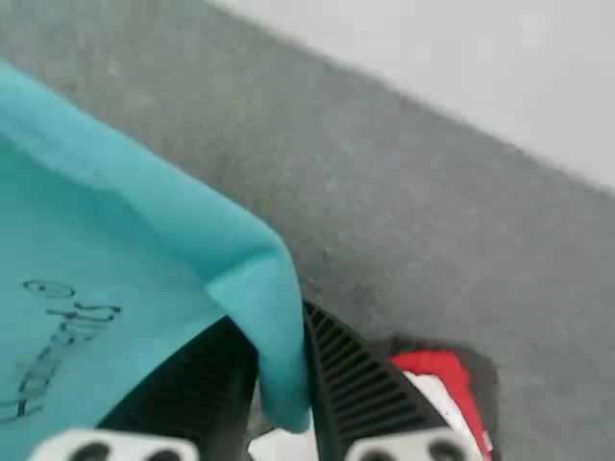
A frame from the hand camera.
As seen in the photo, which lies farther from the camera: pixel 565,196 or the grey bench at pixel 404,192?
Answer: I think pixel 565,196.
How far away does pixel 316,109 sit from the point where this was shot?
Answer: Maybe 45.6 centimetres.
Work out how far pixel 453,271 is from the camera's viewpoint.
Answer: About 43.4 centimetres from the camera.
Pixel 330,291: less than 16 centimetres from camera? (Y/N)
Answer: N
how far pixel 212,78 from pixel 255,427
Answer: approx 31.8 centimetres
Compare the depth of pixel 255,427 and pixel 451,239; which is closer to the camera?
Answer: It looks like pixel 255,427 is nearer.
